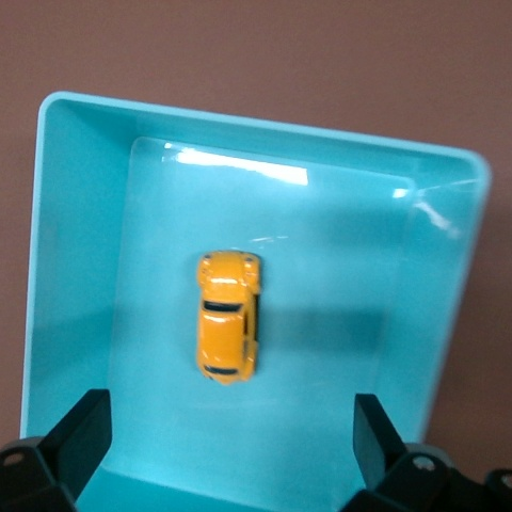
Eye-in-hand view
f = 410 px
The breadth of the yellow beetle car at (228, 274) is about 4.5 centimeters.
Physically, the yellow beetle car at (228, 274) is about 10.3 centimeters in length.
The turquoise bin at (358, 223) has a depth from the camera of 31.4 centimeters.
